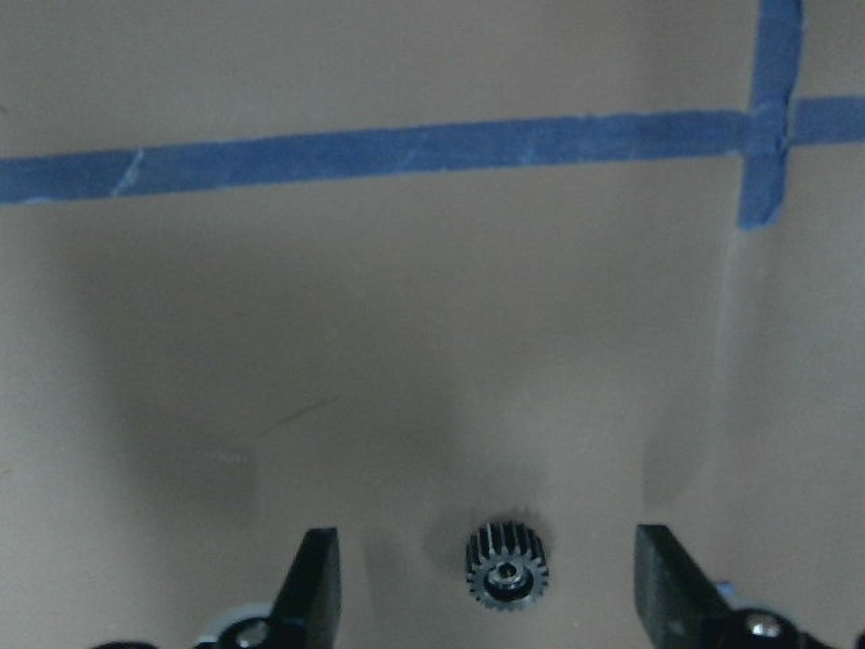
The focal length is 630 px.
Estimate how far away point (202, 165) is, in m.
0.14
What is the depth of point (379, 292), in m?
0.15
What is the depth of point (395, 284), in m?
0.15
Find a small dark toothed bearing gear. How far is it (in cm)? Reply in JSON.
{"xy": [506, 561], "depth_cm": 16.6}
